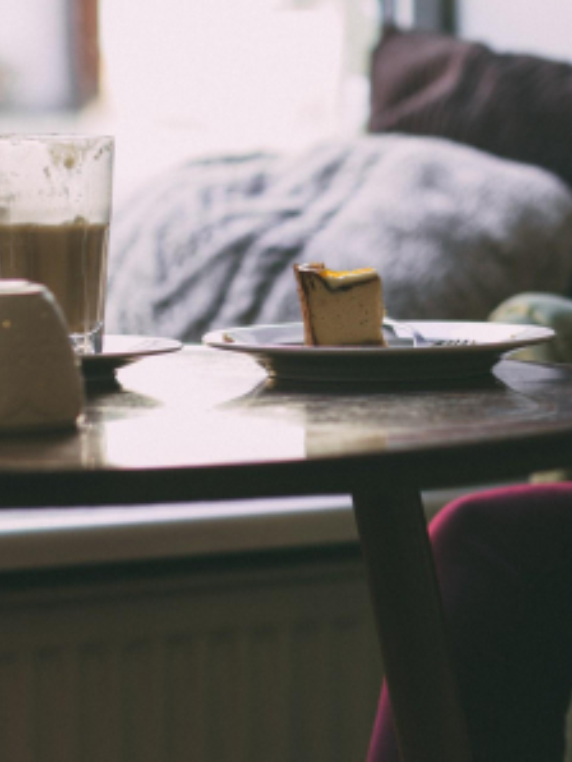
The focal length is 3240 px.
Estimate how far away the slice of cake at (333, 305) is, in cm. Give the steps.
Endpoints: (299, 305), (383, 305)
Real span ≈ 4.8 cm
Apparent span = 383 − 299 = 84 px
Depth = focal length × real span / apparent span = 3240 × 4.8 / 84 = 185.1 cm
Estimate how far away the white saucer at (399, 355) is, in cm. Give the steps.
Endpoints: (201, 340), (549, 340)
Real span ≈ 19.3 cm
Apparent span = 549 − 201 = 348 px
Depth = focal length × real span / apparent span = 3240 × 19.3 / 348 = 179.7 cm
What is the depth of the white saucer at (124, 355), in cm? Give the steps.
Endpoints: (85, 378), (175, 339)
Real span ≈ 5.6 cm
Apparent span = √((175 − 85)² + (378 − 339)²) = 98 px
Depth = focal length × real span / apparent span = 3240 × 5.6 / 98 = 185.1 cm
